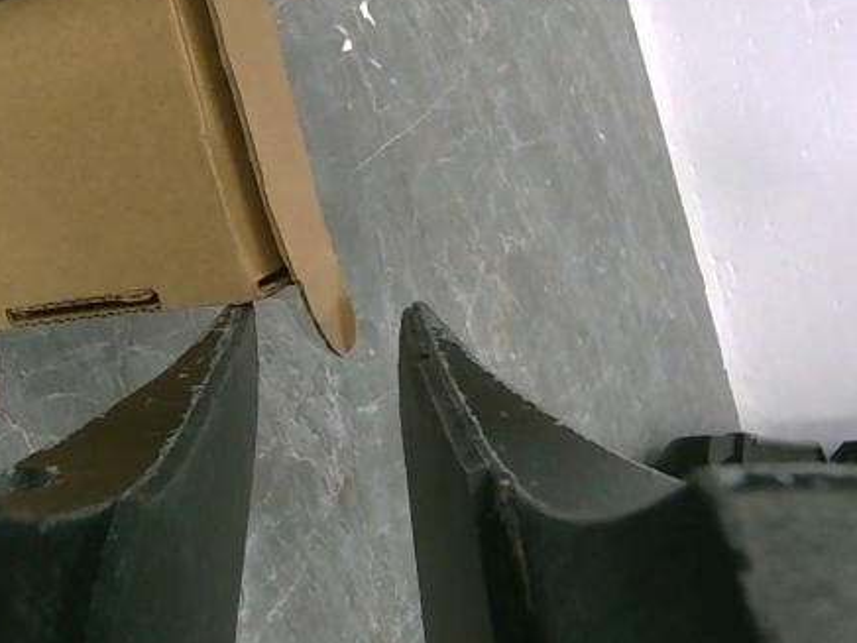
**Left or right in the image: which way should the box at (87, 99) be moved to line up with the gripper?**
right

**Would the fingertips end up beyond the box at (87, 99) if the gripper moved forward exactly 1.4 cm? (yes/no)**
no

